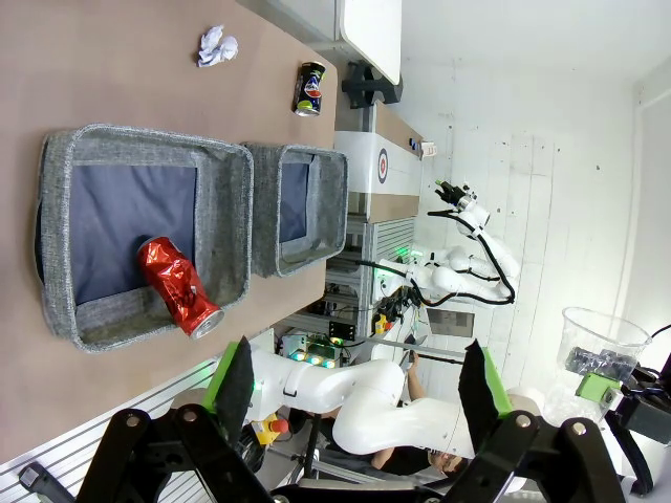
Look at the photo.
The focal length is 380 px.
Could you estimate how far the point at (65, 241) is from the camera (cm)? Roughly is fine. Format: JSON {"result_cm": 27}
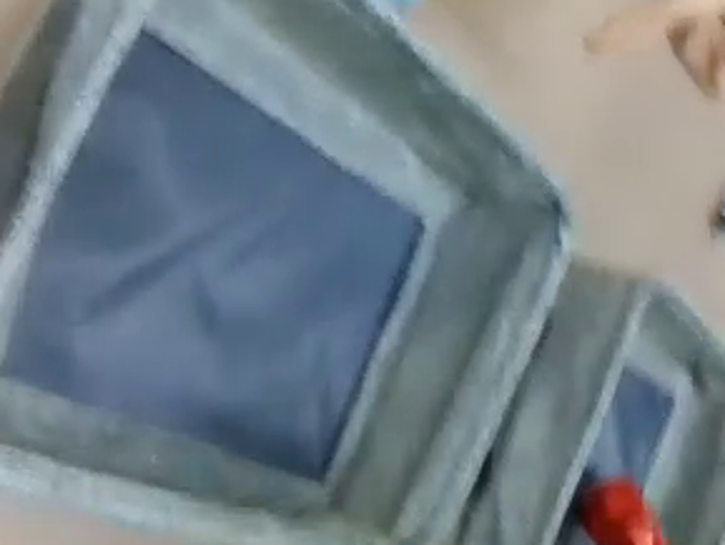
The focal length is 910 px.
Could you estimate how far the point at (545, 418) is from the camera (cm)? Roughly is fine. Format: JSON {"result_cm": 56}
